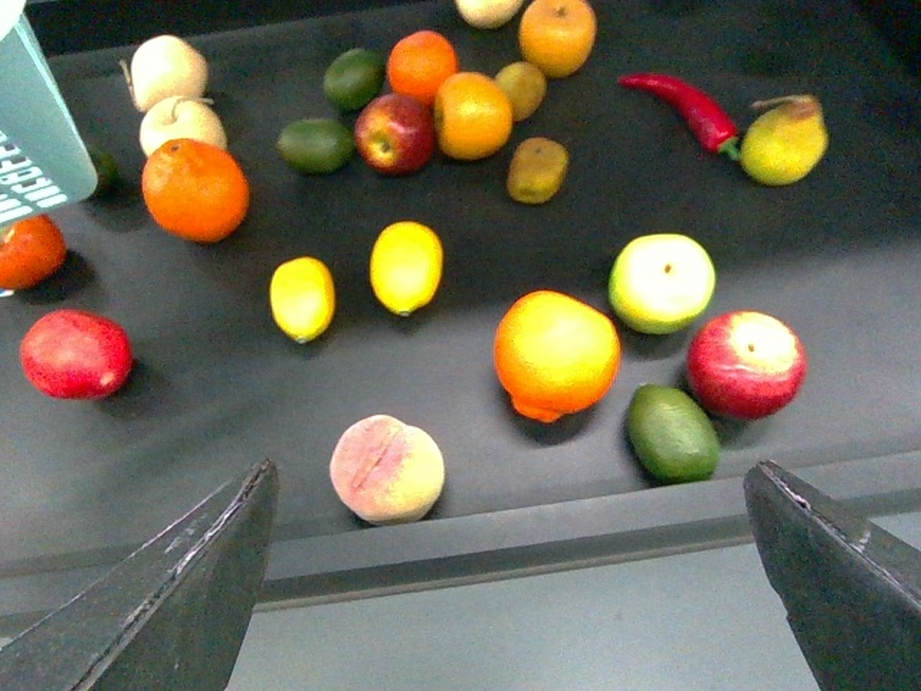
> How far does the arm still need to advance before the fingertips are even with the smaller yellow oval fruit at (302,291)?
387 millimetres
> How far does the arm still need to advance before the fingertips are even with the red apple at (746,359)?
287 millimetres
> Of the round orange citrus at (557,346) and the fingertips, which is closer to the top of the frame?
the round orange citrus at (557,346)
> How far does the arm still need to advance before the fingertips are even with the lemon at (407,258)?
400 millimetres
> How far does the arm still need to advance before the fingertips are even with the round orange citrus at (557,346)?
287 millimetres
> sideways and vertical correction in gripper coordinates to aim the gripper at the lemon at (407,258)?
56 millimetres to the left and 111 millimetres down
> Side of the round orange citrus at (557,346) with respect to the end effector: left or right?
right
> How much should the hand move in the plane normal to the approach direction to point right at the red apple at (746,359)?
202 millimetres to the right and 146 millimetres down
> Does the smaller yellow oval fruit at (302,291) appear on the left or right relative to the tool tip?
left
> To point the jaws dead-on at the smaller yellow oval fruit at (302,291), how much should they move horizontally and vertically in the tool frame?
148 millimetres to the left and 137 millimetres down
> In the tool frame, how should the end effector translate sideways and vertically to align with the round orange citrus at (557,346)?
61 millimetres to the right and 135 millimetres down
